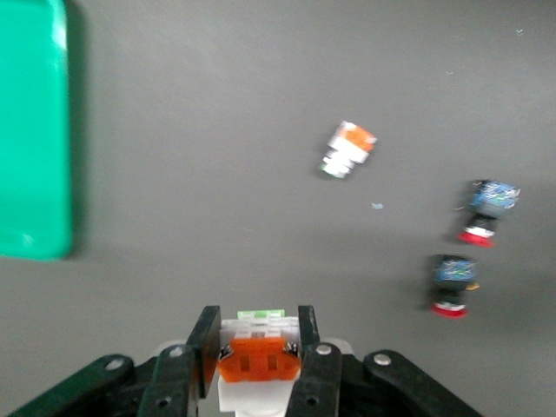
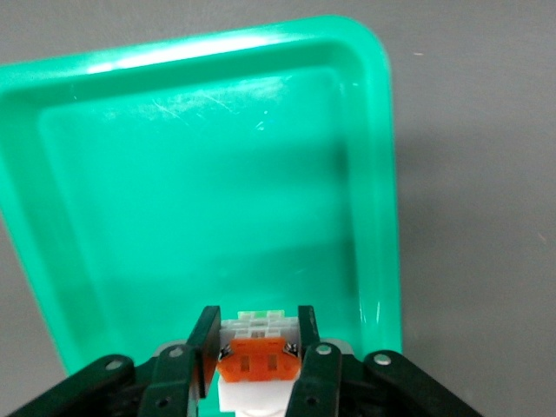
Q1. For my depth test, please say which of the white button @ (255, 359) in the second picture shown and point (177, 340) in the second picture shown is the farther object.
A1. Point (177, 340) in the second picture shown.

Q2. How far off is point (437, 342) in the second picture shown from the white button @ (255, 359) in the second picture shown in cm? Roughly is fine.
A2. Roughly 22 centimeters.

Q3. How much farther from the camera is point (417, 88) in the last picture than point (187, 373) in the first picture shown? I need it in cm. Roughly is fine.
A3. 13 centimeters.

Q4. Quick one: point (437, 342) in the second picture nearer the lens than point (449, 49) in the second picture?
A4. No.

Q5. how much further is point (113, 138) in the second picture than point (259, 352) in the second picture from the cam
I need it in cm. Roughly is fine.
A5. Roughly 10 centimeters.

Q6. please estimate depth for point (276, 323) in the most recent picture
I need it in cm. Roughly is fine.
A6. Roughly 16 centimeters.

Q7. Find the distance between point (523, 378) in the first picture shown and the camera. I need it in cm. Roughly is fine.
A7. Roughly 47 centimeters.

